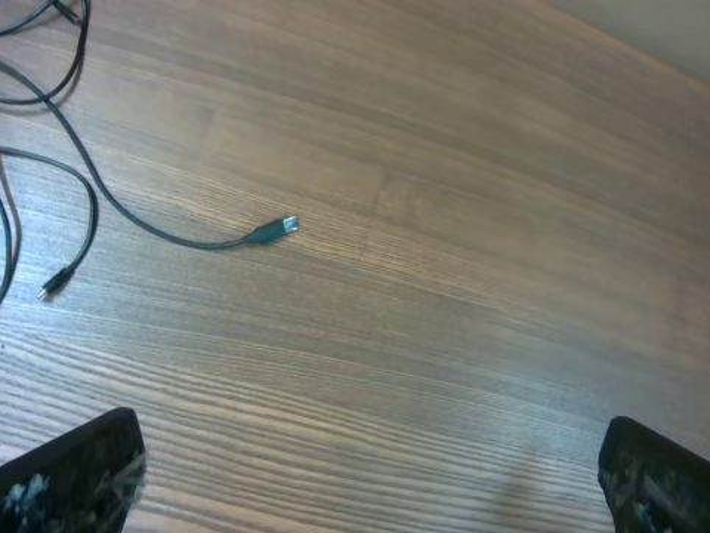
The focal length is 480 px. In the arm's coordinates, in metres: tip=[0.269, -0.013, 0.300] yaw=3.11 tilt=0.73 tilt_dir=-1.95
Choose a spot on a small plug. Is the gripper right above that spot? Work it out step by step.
Small plug: pixel (280, 228)
Going straight down, the gripper lands at: (263, 390)
Gap right in the picture: about 0.005 m
Gap up in the picture: about 0.135 m
Picture right, in the arm's axes = (cos(yaw), sin(yaw)) = (cos(3.11), sin(3.11)) = (-1.000, 0.032)
Picture up, in the arm's axes = (-sin(yaw), cos(yaw)) = (-0.032, -1.000)
Move = gap right * picture right + gap up * picture up = 0.005 * (-1.000, 0.032) + 0.135 * (-0.032, -1.000) = (-0.009, -0.135) m
New position = tip + move = (0.269, -0.013) + (-0.009, -0.135) = (0.260, -0.148) m
Distance to move = sqrt((-0.009)^2 + (-0.135)^2) = 0.135 m
Lined up (within 0.02 m)? 0.135 >= 0.02, so no
